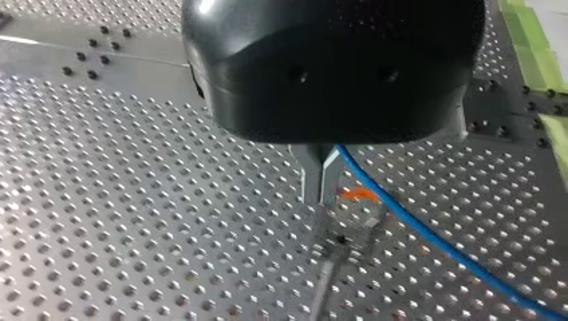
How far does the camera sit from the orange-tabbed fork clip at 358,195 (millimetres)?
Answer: 373 mm
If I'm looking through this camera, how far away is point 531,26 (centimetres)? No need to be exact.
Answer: 59 cm
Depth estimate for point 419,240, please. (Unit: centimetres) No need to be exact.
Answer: 35 cm
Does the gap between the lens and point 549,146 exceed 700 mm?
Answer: no
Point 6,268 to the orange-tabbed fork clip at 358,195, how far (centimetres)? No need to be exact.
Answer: 29 cm
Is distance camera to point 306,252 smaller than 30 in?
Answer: yes
